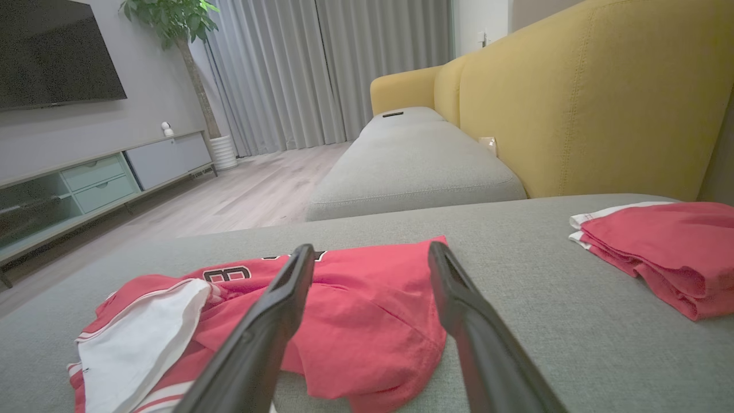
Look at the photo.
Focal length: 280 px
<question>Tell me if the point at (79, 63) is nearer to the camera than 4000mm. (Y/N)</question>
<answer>Y.</answer>
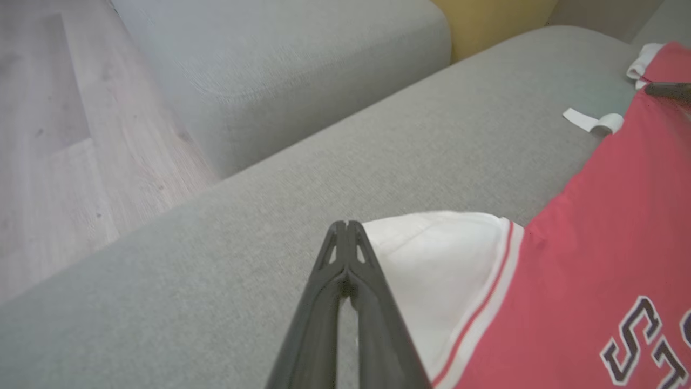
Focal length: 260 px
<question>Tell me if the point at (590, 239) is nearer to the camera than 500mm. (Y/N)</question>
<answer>Y.</answer>
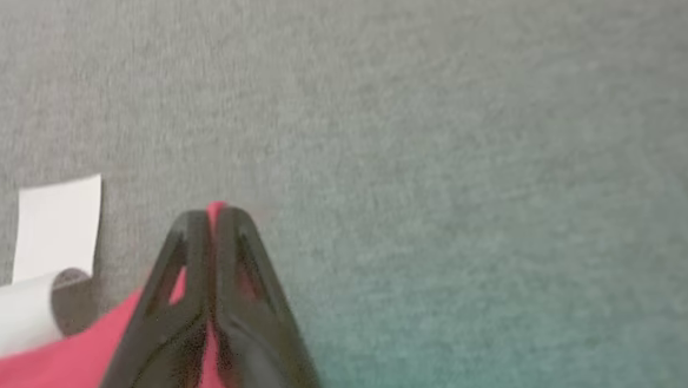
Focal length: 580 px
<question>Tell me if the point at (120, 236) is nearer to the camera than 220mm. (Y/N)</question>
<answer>Y.</answer>
